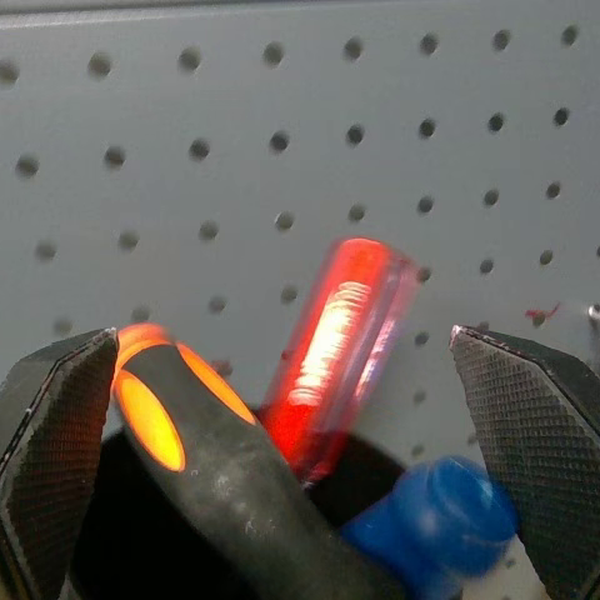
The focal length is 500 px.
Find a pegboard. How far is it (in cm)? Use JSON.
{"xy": [58, 174], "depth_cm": 15.8}
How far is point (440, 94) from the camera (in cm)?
17.1
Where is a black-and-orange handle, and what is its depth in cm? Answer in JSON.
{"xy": [196, 438], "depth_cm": 11.1}
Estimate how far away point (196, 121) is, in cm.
16.0
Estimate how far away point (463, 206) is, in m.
0.19
